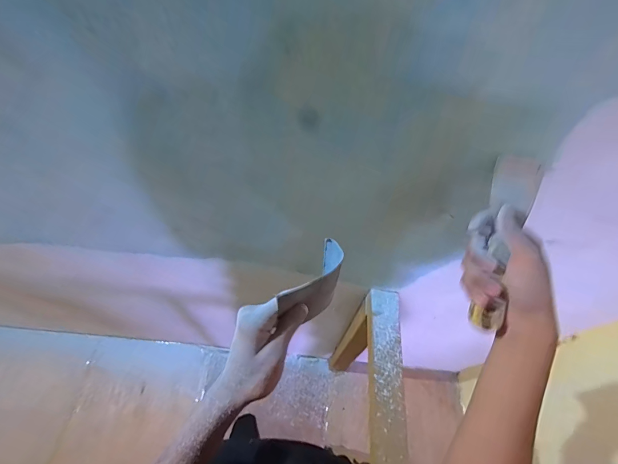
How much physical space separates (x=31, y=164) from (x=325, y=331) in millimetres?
1208

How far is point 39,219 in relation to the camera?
3.613 feet

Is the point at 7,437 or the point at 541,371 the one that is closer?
the point at 541,371

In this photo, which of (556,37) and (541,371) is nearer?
(556,37)

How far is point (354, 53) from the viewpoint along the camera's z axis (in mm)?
301

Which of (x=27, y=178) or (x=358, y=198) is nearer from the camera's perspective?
(x=358, y=198)

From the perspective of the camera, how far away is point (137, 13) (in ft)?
0.921

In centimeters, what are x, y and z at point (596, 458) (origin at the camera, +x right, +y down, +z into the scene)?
(69.7, 54.9, 82.8)

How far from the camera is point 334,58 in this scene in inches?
12.02

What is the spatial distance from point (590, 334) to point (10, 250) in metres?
1.775

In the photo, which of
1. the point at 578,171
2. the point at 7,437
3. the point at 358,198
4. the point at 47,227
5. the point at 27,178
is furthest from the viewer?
the point at 7,437

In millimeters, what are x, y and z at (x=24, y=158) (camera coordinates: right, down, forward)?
(-742, -192, 892)

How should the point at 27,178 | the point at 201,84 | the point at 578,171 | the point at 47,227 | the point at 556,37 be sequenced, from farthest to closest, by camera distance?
the point at 47,227, the point at 27,178, the point at 578,171, the point at 201,84, the point at 556,37

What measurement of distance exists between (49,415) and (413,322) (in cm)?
164.8

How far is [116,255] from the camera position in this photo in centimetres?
142.5

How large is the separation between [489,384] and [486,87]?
304 mm

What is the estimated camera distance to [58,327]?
1534mm

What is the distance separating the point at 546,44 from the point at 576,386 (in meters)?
0.977

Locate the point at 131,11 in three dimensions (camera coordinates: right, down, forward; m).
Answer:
(-0.147, -0.182, 0.282)

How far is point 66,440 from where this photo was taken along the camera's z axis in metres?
1.360

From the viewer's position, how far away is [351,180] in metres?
0.438

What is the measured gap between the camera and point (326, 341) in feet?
5.035

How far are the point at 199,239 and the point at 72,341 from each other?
1.372 m
